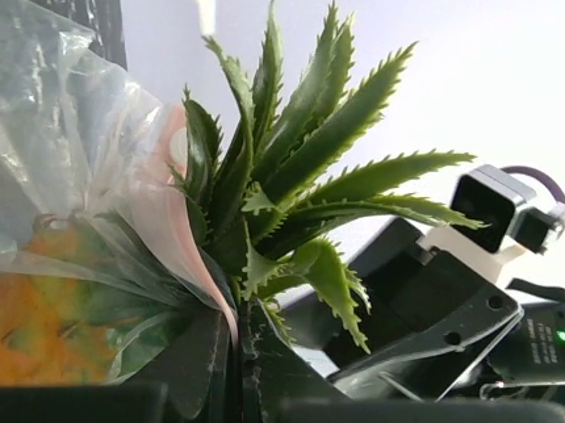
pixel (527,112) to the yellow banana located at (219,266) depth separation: not in this picture
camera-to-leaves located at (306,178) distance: 5 in
